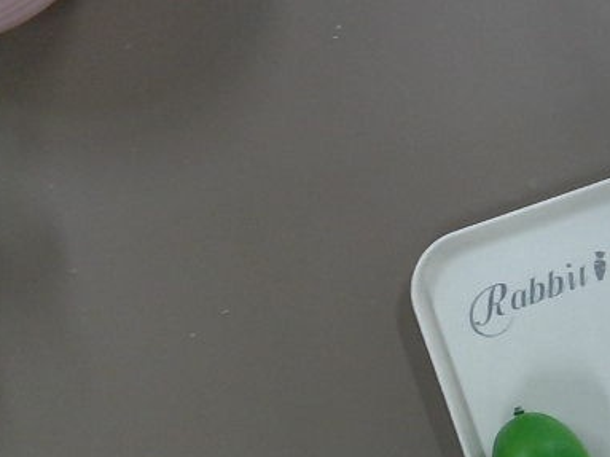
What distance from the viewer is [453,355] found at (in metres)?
0.413

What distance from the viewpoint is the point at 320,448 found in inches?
16.07

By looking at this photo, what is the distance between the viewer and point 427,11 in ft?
1.506

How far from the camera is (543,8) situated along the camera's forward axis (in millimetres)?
455

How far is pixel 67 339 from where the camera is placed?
1.409ft

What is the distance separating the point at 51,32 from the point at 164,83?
0.077 meters

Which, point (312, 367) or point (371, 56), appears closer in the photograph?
point (312, 367)

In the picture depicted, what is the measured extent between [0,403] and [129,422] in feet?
0.237

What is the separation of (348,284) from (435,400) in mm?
82

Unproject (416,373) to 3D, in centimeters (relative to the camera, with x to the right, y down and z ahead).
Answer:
(6.3, 8.2, 41.3)

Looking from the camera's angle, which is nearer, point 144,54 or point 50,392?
point 50,392

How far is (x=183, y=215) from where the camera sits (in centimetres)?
44.1

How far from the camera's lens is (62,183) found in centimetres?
44.9

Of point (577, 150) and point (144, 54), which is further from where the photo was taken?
point (144, 54)

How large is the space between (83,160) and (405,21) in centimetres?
21.1

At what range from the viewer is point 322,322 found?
423mm

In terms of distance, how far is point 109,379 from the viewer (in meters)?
0.423

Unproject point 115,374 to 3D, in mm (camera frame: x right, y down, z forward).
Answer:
(-105, 82, 424)

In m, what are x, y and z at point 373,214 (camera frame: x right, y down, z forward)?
(0.040, -0.008, 0.434)

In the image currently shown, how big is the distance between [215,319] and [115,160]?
4.44 inches

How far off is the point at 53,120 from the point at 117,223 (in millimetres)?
75
